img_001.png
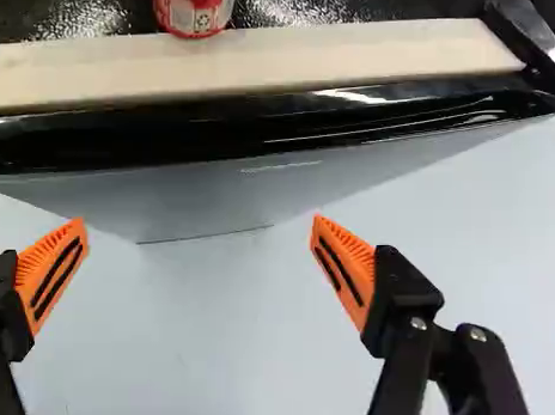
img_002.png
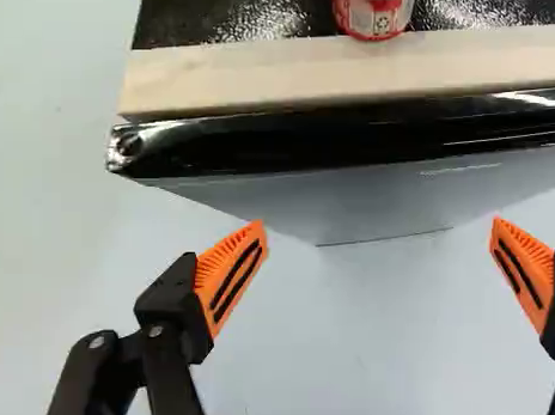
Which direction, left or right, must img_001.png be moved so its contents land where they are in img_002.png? Right.
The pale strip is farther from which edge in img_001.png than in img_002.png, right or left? Right.
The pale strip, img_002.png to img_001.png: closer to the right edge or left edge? Left edge.
